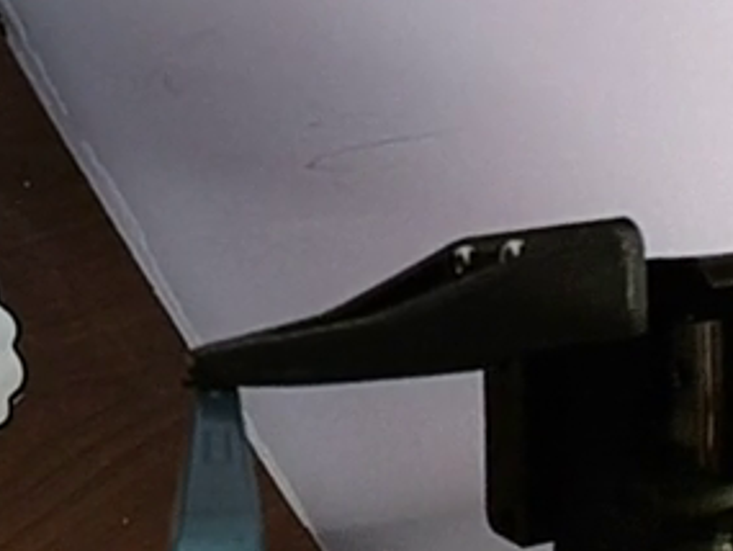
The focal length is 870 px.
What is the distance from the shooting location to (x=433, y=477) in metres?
0.725

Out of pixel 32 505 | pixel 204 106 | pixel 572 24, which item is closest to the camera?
pixel 32 505

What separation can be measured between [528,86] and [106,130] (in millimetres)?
374

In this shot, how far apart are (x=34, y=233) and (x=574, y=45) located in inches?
16.67

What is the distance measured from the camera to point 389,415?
0.723 metres

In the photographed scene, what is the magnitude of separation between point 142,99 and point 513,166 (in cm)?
32.5

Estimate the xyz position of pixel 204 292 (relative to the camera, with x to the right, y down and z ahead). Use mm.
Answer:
(-141, 15, 747)

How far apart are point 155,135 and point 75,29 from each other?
0.129 metres

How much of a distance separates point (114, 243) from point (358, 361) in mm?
571

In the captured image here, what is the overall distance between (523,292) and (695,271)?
0.038 meters

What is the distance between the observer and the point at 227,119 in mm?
709

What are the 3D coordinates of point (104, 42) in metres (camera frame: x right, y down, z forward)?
(-0.233, -0.208, 0.729)

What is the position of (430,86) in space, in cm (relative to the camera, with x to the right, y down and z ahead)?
(5.1, -14.3, 65.3)

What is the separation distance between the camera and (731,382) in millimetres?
152

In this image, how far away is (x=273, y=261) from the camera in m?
0.722

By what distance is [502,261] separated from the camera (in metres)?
0.140

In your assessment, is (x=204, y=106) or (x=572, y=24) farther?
(x=204, y=106)

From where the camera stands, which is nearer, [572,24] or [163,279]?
[572,24]

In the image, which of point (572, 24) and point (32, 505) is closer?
point (32, 505)

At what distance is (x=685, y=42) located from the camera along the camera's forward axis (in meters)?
0.591

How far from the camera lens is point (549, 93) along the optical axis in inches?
24.72

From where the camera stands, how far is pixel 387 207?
682 mm

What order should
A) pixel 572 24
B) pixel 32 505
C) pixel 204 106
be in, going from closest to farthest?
pixel 32 505, pixel 572 24, pixel 204 106
